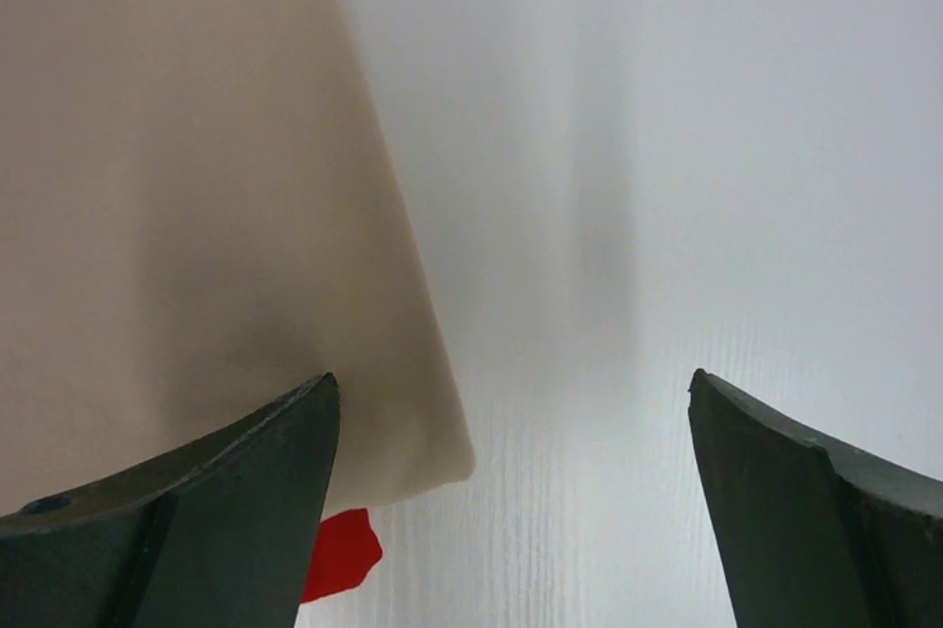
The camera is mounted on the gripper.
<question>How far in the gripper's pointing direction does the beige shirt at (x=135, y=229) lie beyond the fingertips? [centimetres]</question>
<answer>approximately 4.9 cm</answer>
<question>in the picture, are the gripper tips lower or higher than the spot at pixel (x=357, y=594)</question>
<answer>higher</answer>
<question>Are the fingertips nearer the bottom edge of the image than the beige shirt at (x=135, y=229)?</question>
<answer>yes</answer>
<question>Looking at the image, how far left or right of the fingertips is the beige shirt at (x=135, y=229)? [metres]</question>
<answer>0.110 m left</answer>
